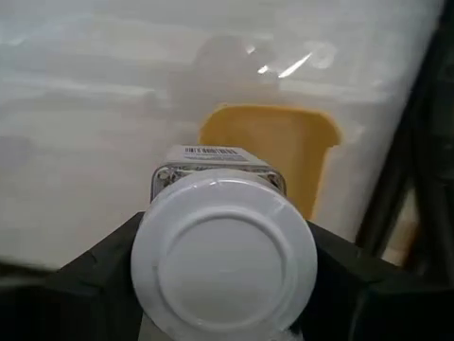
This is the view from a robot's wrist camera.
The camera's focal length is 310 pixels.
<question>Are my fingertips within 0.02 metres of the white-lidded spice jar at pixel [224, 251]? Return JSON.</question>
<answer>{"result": false}</answer>
